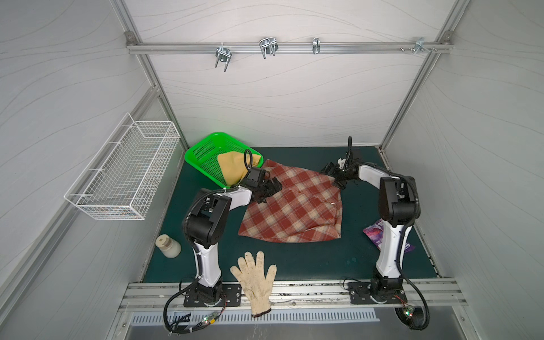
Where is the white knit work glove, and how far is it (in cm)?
(257, 284), 76.8 cm
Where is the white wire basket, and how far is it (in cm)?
(120, 180), 69.6 cm
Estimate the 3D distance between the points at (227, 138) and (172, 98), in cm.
33.6
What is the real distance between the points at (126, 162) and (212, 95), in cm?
48.3
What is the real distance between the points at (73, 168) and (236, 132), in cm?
72.9
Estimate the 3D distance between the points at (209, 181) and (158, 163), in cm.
31.9
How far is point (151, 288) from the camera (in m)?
0.778
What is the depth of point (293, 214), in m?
0.953
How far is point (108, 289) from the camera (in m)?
0.678
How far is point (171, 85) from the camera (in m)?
0.963
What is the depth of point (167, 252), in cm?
79.7
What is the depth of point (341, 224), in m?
0.909
